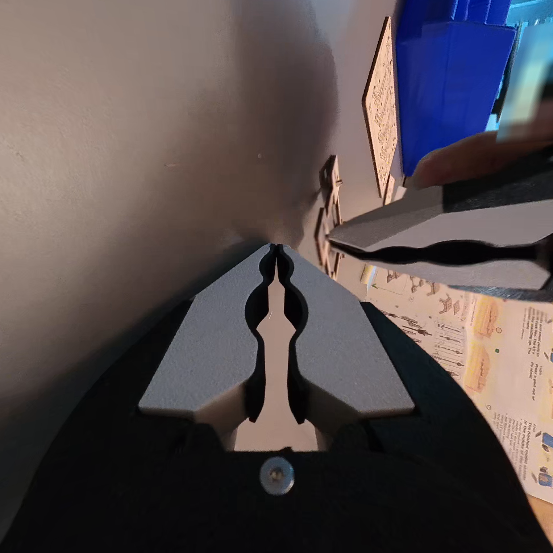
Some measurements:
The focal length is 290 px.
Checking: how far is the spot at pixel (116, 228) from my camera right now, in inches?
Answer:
3.2 inches.
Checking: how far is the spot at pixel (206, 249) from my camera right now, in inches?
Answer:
4.5 inches.
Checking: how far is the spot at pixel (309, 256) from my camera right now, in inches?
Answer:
8.2 inches.
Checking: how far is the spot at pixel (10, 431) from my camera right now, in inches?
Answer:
2.7 inches.
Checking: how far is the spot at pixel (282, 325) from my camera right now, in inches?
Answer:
7.4 inches.
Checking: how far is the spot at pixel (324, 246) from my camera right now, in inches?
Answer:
8.7 inches.
